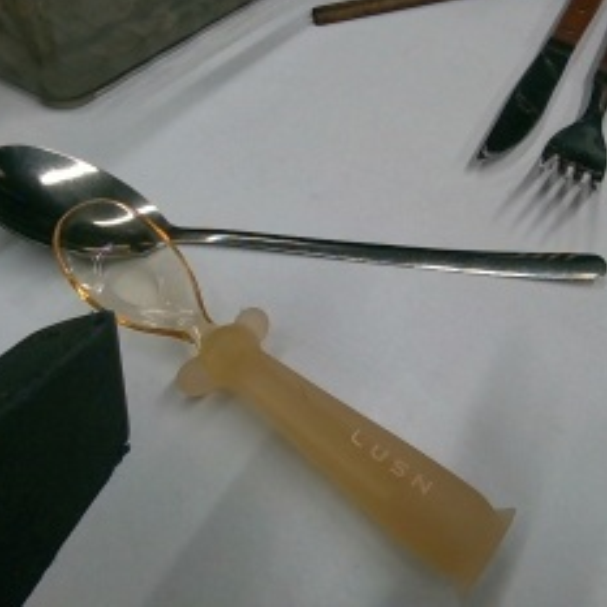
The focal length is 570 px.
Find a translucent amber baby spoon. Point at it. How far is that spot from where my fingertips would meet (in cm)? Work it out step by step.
Where the fingertips would meet: at (397, 331), depth ≈ 11.4 cm
Translucent amber baby spoon: at (428, 509), depth ≈ 11.3 cm
Ahead = object depth - fingertip depth = 11.3 - 11.4 = -0.1 cm
Right of the fingertips ≈ 0.6 cm
Down from the fingertips ≈ 3.6 cm
Straight-line distance = sqrt(ahead^2 + right^2 + down^2) = sqrt((-0.1)^2 + 0.6^2 + 3.6^2) = 3.7 cm
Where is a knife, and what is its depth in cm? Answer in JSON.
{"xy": [530, 95], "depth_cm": 23.7}
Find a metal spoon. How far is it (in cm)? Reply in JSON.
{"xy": [32, 183], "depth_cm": 14.8}
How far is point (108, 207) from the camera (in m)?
0.15
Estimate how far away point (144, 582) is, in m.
0.11
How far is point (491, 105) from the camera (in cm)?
23.6
